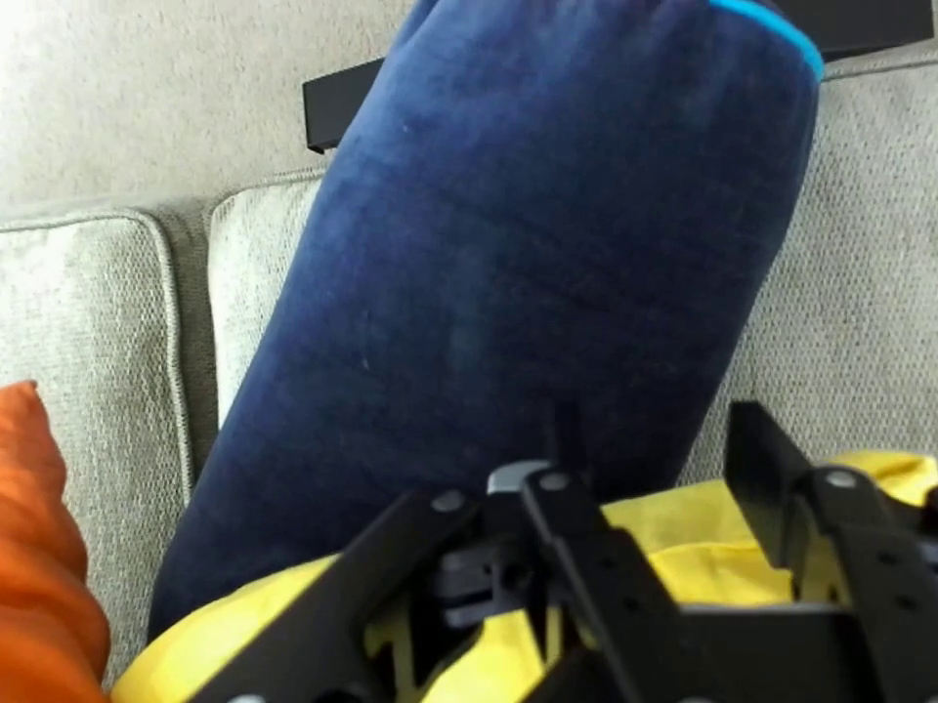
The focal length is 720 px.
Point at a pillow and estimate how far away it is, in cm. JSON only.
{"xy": [525, 254], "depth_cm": 22.9}
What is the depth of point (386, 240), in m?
0.242
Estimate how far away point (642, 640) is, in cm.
8.0
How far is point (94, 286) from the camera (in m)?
0.457
